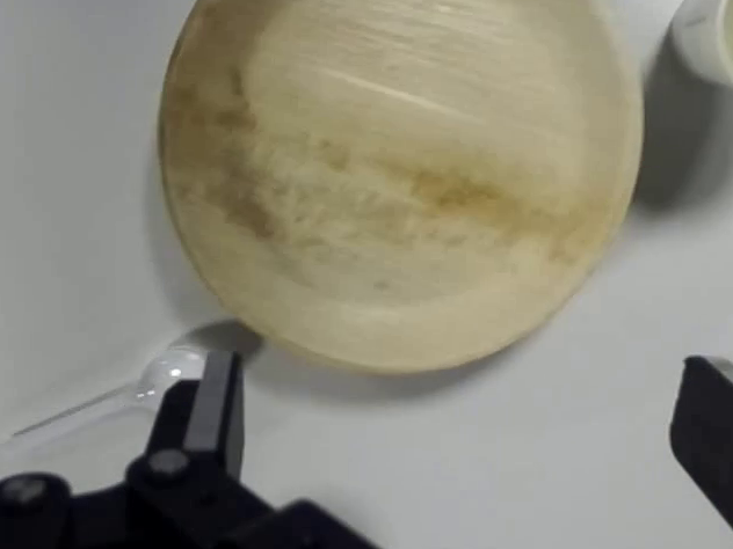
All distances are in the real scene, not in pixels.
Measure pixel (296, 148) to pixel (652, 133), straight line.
203 millimeters
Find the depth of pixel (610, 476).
519 millimeters
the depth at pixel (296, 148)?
440 millimeters
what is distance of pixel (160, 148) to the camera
408 millimeters
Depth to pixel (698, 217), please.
480 millimeters
